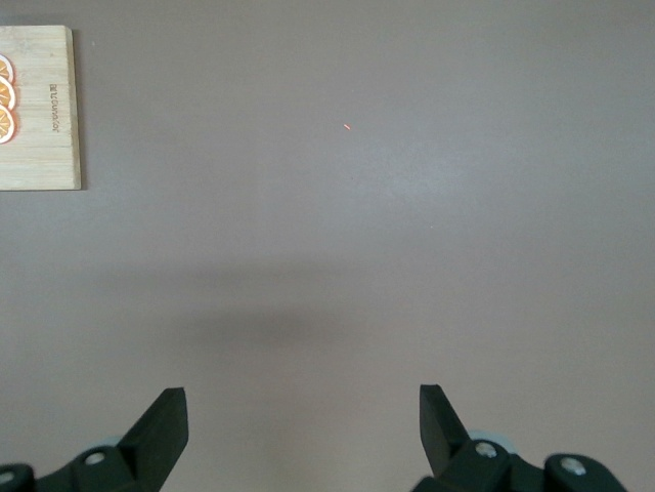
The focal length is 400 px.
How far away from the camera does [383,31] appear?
568mm

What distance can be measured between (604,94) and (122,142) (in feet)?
2.34

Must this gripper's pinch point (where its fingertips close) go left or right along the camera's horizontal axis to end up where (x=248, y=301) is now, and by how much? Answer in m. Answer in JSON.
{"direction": "left", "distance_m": 0.116}

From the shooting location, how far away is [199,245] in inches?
24.01

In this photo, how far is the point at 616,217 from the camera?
579 millimetres

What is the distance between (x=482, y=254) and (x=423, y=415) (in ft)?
1.57

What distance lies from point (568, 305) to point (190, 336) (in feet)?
1.92

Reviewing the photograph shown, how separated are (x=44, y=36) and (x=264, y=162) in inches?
14.37

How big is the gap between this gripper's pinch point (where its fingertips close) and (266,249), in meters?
0.45

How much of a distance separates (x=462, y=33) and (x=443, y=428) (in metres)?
0.59

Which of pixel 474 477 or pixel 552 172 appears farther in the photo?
pixel 552 172

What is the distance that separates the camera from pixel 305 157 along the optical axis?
0.59 m

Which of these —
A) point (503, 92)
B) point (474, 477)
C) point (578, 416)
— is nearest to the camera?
point (474, 477)

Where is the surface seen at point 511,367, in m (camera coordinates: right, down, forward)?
(0.279, 0.185, 0.607)

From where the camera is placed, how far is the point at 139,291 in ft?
2.04

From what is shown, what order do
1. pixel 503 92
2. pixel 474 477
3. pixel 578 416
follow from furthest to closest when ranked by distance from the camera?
pixel 578 416 > pixel 503 92 > pixel 474 477

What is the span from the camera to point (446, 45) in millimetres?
566

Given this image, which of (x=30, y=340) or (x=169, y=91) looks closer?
(x=169, y=91)

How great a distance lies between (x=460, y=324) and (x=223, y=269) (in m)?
0.37

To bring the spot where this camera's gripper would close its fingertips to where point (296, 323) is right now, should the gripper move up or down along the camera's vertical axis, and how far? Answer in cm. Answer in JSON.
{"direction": "down", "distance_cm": 5.8}

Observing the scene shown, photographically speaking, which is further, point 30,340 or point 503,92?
point 30,340

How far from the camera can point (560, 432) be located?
2.011 ft

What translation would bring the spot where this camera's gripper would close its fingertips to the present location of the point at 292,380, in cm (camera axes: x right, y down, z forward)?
(-4.9, 15.0, 46.0)

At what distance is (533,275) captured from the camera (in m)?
0.59

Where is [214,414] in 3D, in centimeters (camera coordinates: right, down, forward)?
(-18.6, 26.9, 63.5)

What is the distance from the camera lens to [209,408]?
634mm

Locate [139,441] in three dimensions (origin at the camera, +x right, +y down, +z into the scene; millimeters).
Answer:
(-55, 56, 114)
